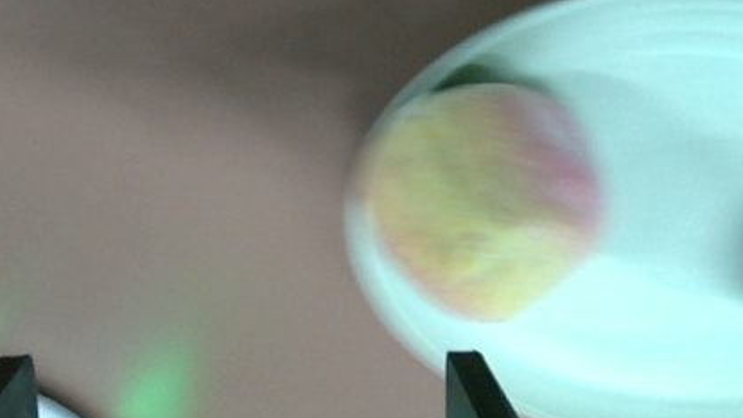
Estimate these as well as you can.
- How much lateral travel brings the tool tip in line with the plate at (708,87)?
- Right: 14.4 cm
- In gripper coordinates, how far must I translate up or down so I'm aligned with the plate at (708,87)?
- Up: 6.1 cm
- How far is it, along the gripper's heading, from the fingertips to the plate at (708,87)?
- 6.1 cm
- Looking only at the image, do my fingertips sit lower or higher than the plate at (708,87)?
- Lower
